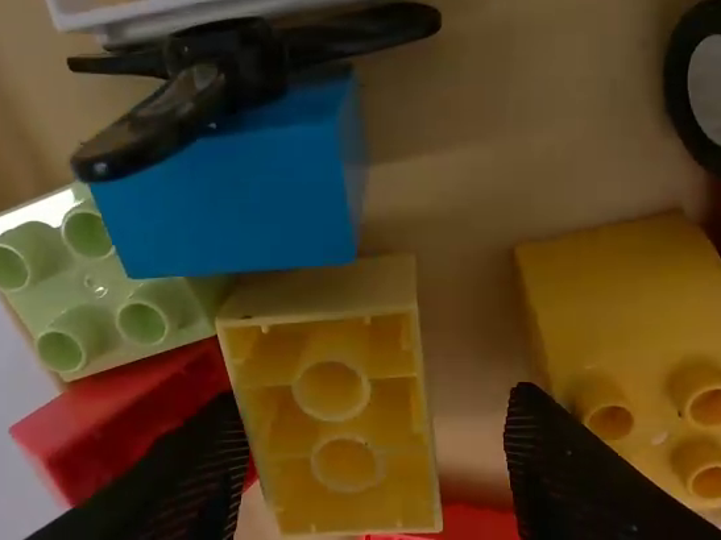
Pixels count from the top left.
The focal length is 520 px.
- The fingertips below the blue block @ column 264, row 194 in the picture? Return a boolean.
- True.
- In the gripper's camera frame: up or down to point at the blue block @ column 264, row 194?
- Up.
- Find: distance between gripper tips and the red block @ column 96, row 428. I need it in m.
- 0.047 m.
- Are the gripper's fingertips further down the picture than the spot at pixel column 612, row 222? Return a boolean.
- True.
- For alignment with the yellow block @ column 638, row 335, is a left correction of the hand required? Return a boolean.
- False
